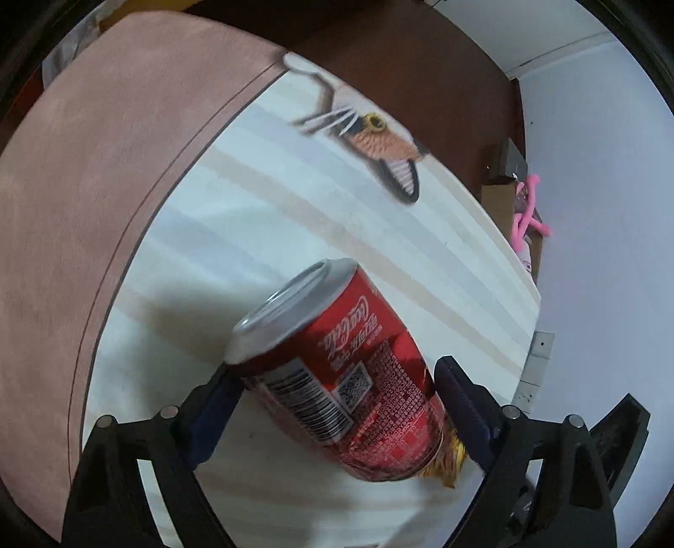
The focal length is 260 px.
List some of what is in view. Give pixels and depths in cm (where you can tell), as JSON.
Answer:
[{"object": "red Coca-Cola can", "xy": [337, 367], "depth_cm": 7.6}, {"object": "striped white cloth", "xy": [261, 219], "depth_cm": 12.5}, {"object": "pink cover", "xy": [97, 177]}]

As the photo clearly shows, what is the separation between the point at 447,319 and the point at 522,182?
887 mm

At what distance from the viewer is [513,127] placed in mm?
1138

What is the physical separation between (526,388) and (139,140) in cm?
97.4

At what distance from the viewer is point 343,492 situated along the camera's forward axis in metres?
0.145

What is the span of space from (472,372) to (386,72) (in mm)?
1003

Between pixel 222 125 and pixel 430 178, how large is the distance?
0.147 meters

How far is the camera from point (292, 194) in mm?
131

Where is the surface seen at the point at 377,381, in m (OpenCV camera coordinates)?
(0.013, 0.032, 0.082)

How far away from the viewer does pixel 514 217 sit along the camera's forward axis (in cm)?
69.1

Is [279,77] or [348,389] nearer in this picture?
[348,389]

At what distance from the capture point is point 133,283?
0.097m

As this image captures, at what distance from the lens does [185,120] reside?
0.103 meters

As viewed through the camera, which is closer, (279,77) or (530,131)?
(279,77)

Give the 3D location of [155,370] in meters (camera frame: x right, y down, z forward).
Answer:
(-0.092, 0.043, 0.101)

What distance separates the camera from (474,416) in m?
0.064

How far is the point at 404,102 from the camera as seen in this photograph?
73.2 cm

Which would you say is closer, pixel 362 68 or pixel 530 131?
pixel 362 68
